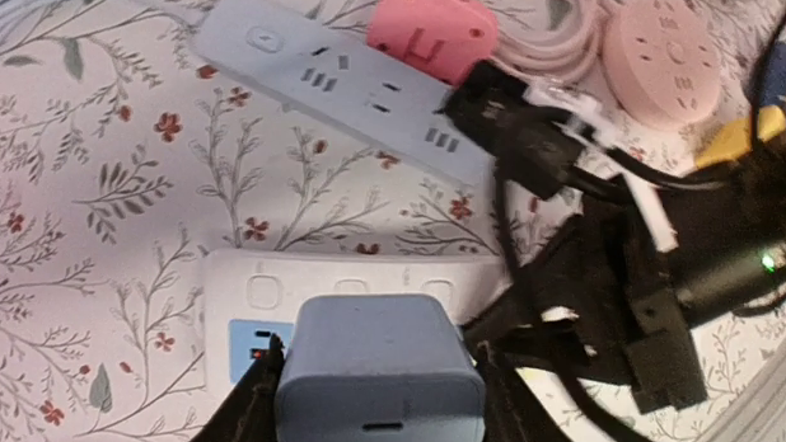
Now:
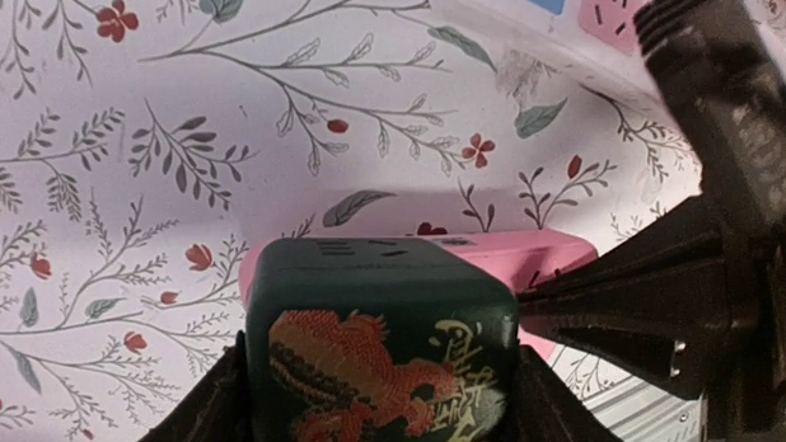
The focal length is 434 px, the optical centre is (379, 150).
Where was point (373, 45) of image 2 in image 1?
[196, 413]
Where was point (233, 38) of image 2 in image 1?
[116, 421]
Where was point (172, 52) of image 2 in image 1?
[88, 431]
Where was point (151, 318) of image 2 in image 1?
out of view
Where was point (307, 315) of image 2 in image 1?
moved
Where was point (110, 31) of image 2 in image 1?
[51, 419]
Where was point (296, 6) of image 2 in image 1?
[142, 398]
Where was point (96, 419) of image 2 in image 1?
out of view
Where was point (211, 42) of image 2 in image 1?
[106, 424]
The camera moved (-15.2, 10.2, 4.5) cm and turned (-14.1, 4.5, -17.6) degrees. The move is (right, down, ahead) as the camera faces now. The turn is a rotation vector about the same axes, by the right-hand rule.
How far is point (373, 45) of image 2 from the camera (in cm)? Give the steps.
In image 1: (196, 413)
Lens distortion: too large to triangulate
Estimated depth ≈ 17.3 cm
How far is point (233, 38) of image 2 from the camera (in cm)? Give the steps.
In image 1: (116, 421)
Lens distortion: too large to triangulate
Estimated depth ≈ 16.1 cm
